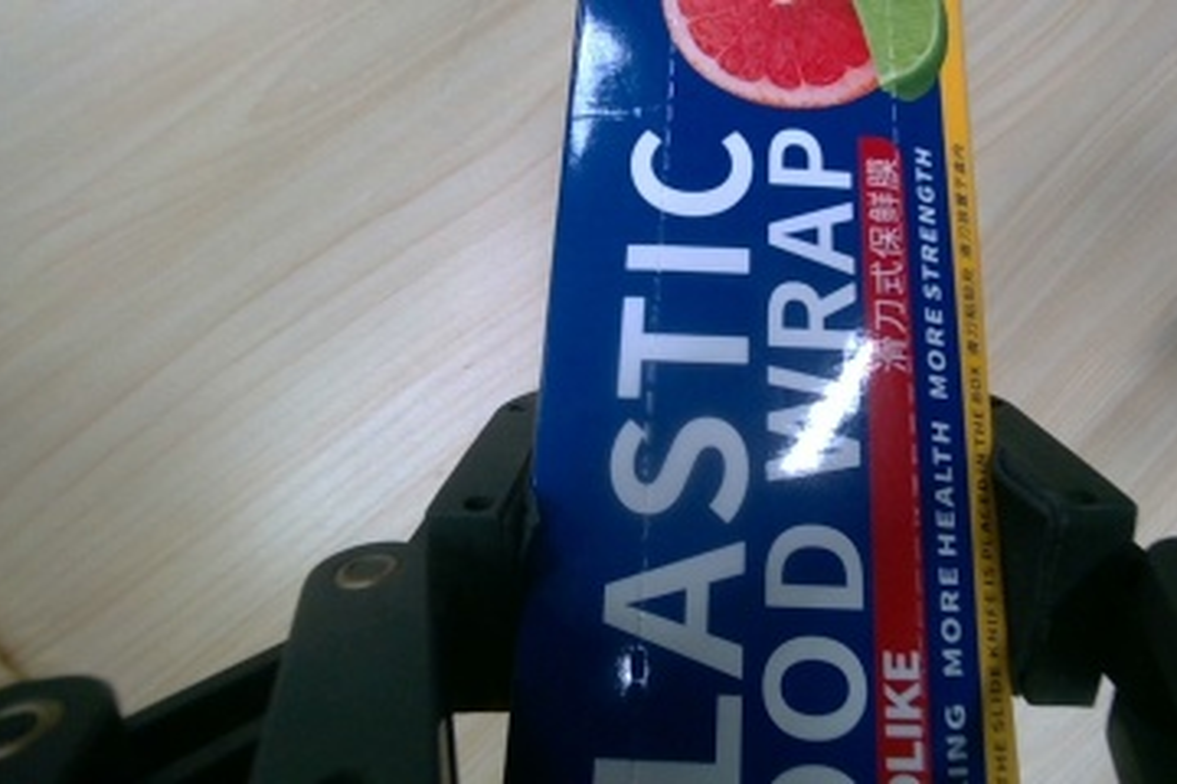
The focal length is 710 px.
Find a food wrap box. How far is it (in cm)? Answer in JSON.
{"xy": [763, 632], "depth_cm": 7.6}
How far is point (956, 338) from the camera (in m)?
0.087
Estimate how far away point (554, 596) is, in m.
0.078
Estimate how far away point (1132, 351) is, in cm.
29.2
